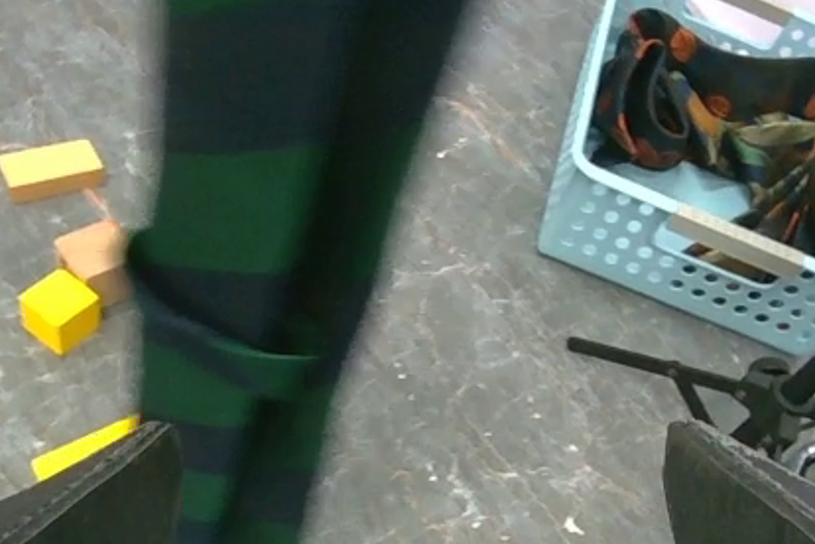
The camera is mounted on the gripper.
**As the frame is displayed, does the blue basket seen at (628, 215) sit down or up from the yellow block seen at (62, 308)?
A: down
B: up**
B: up

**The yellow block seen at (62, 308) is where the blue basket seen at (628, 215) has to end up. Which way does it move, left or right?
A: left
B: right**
A: left

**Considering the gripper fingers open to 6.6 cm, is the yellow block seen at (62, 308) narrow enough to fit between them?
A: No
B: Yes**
B: Yes

